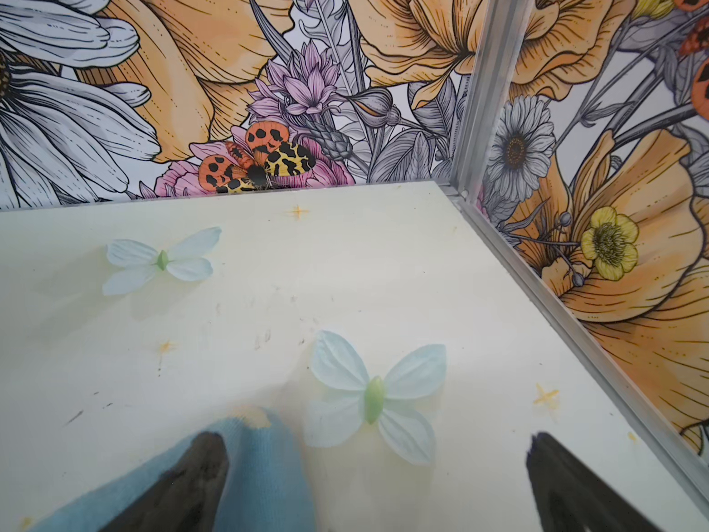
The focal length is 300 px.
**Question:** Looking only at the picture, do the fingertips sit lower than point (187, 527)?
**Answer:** No.

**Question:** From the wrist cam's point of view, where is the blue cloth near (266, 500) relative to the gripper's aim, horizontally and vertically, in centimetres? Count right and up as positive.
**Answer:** [-6.2, -9.0]

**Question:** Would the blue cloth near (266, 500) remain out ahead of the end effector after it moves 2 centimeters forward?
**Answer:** Yes.

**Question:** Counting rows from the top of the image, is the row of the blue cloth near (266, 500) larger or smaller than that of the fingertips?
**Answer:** Larger.

